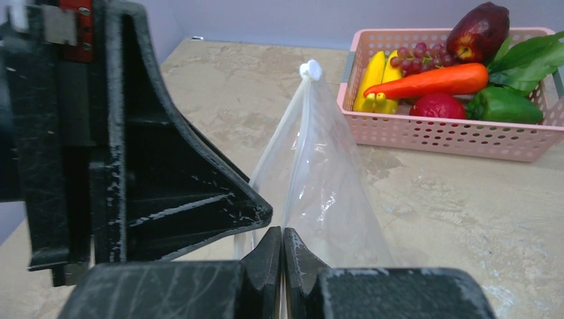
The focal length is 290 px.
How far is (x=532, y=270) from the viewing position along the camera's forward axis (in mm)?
336

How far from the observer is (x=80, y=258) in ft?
0.338

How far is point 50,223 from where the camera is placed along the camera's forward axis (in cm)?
9.5

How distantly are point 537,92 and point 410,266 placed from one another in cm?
33.1

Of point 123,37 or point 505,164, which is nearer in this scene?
point 123,37

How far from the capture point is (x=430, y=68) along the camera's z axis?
1.589ft

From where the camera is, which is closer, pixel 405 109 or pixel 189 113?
pixel 405 109

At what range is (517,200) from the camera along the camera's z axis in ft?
1.258

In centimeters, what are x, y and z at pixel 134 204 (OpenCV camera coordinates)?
(-6.2, 1.7, 11.7)

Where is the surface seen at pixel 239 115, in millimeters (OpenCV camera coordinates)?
(-97, -96, 582)

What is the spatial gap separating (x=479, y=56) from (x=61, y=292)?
72.3 centimetres

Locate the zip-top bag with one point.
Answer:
(326, 179)

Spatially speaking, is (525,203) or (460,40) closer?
(525,203)

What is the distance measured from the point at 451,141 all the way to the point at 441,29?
0.205 m

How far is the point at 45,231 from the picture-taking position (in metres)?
0.095

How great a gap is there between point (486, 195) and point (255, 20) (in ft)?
1.974

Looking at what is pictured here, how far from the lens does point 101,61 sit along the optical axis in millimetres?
91

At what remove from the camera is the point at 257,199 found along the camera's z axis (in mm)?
154
